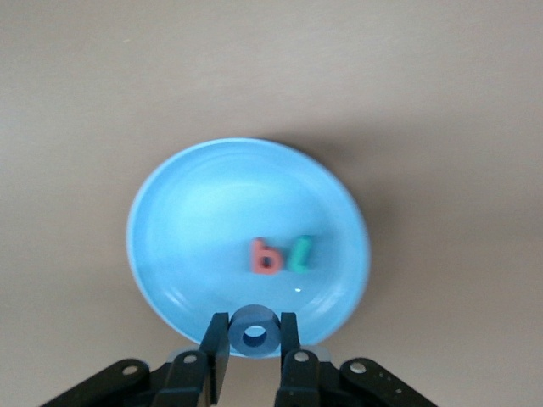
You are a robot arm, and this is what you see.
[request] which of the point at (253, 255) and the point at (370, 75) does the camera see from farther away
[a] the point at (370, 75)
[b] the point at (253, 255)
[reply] [b] the point at (253, 255)
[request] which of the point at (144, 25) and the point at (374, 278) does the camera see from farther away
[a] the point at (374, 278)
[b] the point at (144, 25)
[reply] [a] the point at (374, 278)
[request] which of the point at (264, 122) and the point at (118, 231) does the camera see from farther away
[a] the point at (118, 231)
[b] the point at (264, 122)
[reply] [a] the point at (118, 231)
